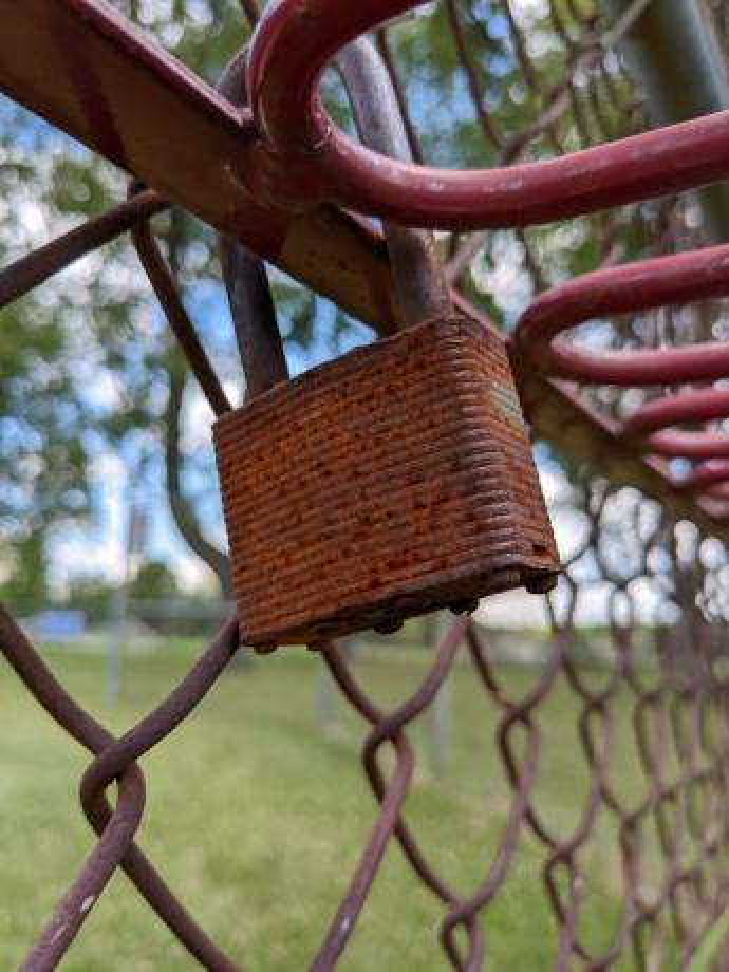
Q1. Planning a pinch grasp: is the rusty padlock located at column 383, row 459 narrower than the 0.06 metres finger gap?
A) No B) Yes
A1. B)

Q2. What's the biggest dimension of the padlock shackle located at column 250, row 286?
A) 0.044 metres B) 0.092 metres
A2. A)

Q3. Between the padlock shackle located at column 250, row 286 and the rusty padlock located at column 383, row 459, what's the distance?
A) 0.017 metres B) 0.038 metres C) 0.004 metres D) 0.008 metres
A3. B)

